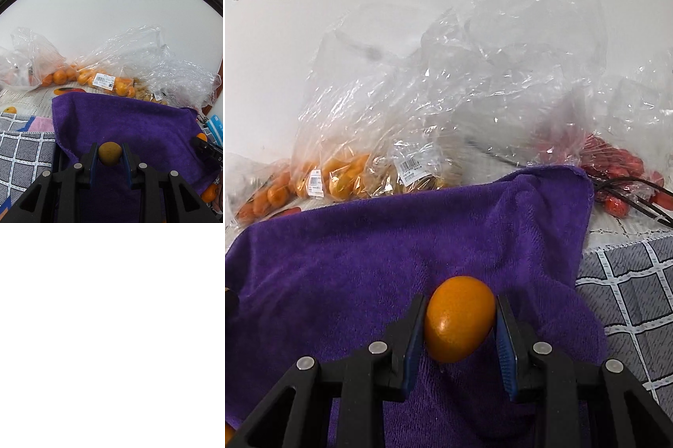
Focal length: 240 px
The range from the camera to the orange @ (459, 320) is 0.094 metres.
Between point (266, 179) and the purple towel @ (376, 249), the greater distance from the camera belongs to point (266, 179).
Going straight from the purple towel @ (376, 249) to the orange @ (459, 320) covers 0.127 metres.
